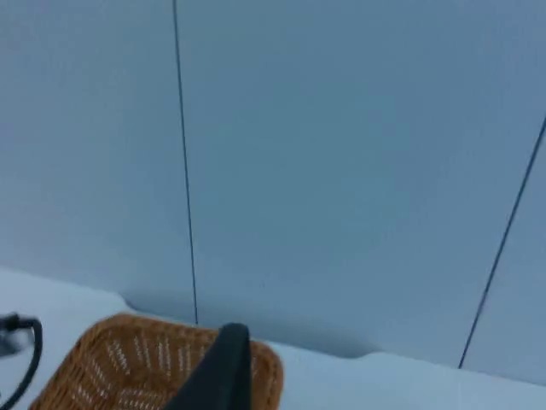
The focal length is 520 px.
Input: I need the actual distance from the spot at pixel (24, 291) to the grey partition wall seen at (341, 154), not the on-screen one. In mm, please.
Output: The distance is about 586 millimeters.
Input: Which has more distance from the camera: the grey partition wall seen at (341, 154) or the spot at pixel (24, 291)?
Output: I think the spot at pixel (24, 291).
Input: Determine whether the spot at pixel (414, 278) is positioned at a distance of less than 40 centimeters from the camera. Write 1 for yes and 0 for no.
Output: 0
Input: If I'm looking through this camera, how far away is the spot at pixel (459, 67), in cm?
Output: I'd estimate 52.0 centimeters.
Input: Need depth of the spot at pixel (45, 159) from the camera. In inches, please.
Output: About 29.4 inches from the camera.
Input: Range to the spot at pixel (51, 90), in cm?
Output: The depth is 67.8 centimeters.
